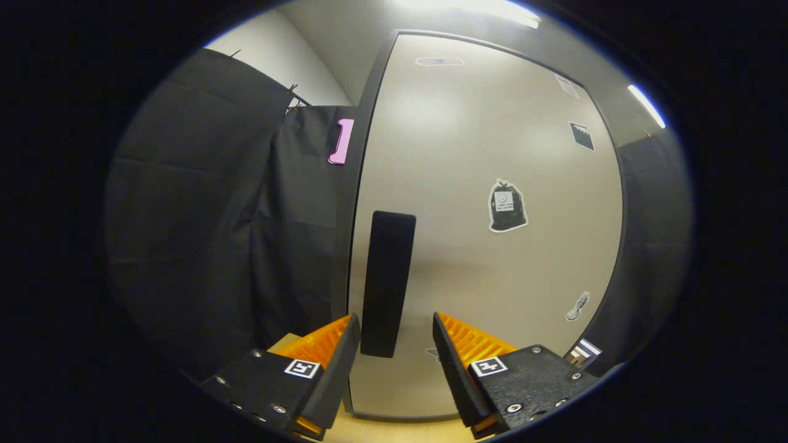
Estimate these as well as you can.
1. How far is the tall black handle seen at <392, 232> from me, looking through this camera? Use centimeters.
Around 14.6cm.
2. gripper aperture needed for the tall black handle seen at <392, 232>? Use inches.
I'd estimate 1.2in.
